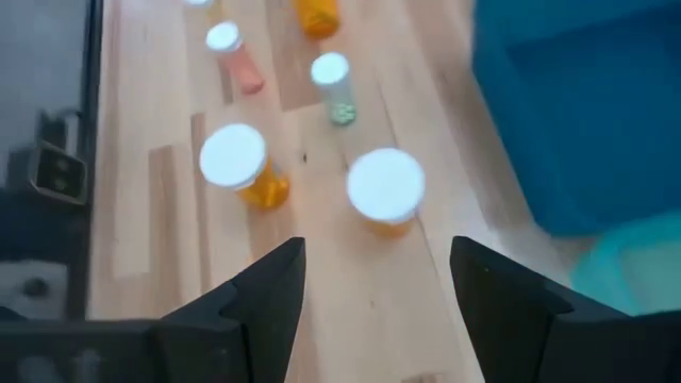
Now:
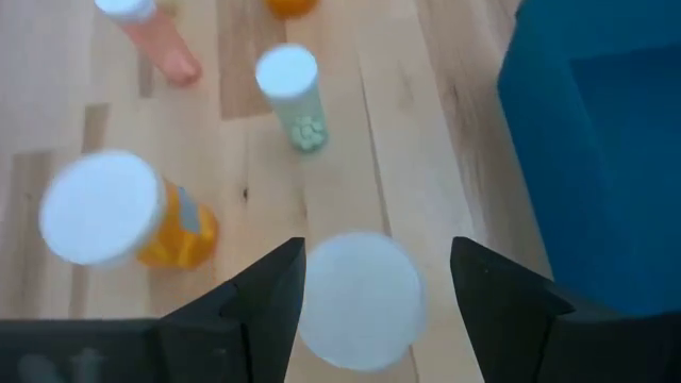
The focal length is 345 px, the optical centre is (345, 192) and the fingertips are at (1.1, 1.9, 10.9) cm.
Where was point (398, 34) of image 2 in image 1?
[399, 39]
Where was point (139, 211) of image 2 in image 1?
[255, 157]
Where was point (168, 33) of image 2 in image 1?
[246, 58]
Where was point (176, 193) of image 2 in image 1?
[269, 152]
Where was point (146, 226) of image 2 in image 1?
[260, 165]
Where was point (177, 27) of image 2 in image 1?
[249, 55]
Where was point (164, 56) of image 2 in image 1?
[242, 75]
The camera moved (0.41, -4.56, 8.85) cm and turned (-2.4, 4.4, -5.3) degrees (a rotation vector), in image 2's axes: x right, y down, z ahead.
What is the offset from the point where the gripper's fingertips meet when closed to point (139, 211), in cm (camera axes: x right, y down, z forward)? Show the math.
Same point in image 1: (255, 157)
Lens distortion: small
Without the rotation = (255, 157) rotated by (2.4, -4.4, 5.3) degrees = (230, 132)
Parallax in x = 230 - 139 = 91 px
Pixels from centre = 230 - 345 = -115 px
Depth = (focal length * move right - pixels from centre * move ahead) / parallax = (345 * 0.41 - (-115) * 8.85) / 91 = (141.45 - (-1017.75)) / 91 = 1159.2 / 91 = 12.7 cm
Right of the camera = (x - centre x) * depth / focal length = (139 - 345) * 12.7 / 345 = -7.6 cm
Down from the camera = (y - centre y) * depth / focal length = (211 - 192) * 12.7 / 345 = 0.7 cm
Offset = (right, down, depth) - fingertips = (-7.6, 0.7, 12.7) - (1.1, 1.9, 10.9) = (-8.7, -1.2, 1.8) cm
Between the fingers? no
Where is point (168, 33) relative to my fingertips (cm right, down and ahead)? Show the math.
Same point in image 1: (246, 58)
Lens distortion: small
Without the rotation = (246, 58) rotated by (2.4, -4.4, 5.3) degrees = (229, 27)
Parallax in x = 229 - 168 = 61 px
Pixels from centre = 229 - 345 = -116 px
Depth = (focal length * move right - pixels from centre * move ahead) / parallax = (345 * 0.41 - (-116) * 8.85) / 61 = (141.45 - (-1026.6)) / 61 = 1168.05 / 61 = 19.1 cm
Right of the camera: about -9.9 cm
Down from the camera: about -9.0 cm
Offset = (right, down, depth) - fingertips = (-9.9, -9.0, 19.1) - (1.1, 1.9, 10.9) = (-11.0, -10.9, 8.2) cm
Between the fingers? no
